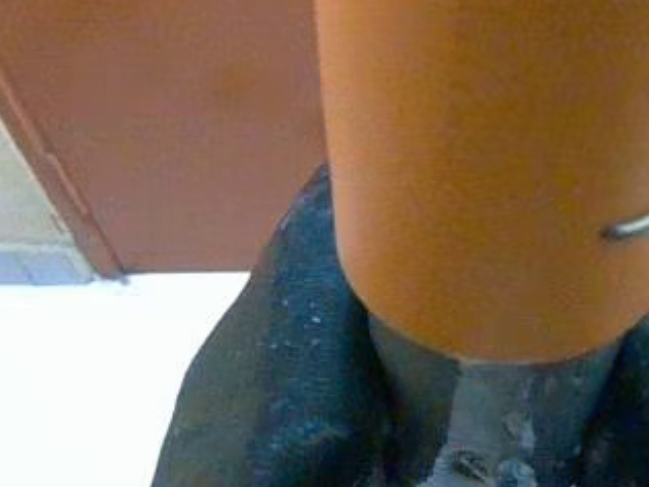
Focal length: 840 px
Operator: What depth would a depth sensor at the camera report for the point at column 580, row 393?
Robot: The depth is 65mm.
Operator: So how far is the point at column 454, row 459 from the point at column 68, row 272?
Robot: They're about 1152mm apart.
Operator: Please compute the straight-line distance between the point at column 580, row 393 and the point at column 83, row 161.
Robot: Around 1006mm.
Operator: Depth of the point at column 454, row 459 from the viewer?
Robot: 70mm from the camera.
Operator: Give me the range from the camera to the point at column 68, row 272.
Robot: Roughly 1166mm from the viewpoint.
Operator: Is the point at column 537, row 407 located more distant from the camera compared to the point at column 74, row 438? Return a boolean.
Robot: False
